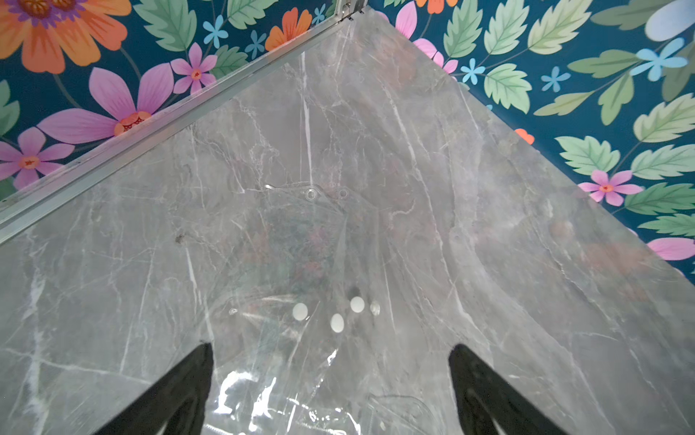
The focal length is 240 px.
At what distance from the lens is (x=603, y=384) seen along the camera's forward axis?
255mm

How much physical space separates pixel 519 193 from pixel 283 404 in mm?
355

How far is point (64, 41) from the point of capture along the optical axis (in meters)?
0.198

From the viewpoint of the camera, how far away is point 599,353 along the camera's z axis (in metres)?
0.266

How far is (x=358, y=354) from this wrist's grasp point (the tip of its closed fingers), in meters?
0.128

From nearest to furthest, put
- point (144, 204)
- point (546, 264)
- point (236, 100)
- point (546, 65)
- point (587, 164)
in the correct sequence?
point (144, 204)
point (236, 100)
point (546, 264)
point (546, 65)
point (587, 164)

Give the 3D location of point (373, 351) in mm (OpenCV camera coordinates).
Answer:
(33, 108, 211)

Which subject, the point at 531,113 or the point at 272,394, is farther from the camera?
the point at 531,113

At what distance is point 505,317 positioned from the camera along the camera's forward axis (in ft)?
0.833

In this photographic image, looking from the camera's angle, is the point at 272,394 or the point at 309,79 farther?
the point at 309,79

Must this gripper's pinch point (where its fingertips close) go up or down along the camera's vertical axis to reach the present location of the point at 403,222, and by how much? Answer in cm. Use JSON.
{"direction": "up", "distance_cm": 4.6}

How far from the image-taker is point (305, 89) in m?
0.295

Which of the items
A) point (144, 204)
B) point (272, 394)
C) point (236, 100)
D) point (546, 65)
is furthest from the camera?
point (546, 65)

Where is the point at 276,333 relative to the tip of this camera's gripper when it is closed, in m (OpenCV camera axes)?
(-0.049, 0.037, 0.103)

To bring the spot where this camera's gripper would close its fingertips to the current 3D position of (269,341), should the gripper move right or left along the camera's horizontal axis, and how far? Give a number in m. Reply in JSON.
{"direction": "left", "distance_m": 0.054}

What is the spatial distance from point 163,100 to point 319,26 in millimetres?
229

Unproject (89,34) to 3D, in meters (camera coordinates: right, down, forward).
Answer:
(-0.210, -0.148, 0.207)

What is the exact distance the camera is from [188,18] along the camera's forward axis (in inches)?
10.06

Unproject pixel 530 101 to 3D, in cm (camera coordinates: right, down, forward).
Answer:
(29.0, -16.3, 36.1)

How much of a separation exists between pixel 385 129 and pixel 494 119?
0.192 meters

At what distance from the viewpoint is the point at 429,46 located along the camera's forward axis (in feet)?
1.313

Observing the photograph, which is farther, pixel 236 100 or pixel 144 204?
pixel 236 100

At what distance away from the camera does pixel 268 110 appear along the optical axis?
0.892ft

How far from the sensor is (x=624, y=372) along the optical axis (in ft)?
0.872

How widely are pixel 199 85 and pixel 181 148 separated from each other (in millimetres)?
119

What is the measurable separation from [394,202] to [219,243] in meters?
0.178

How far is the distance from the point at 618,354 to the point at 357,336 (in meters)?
0.308
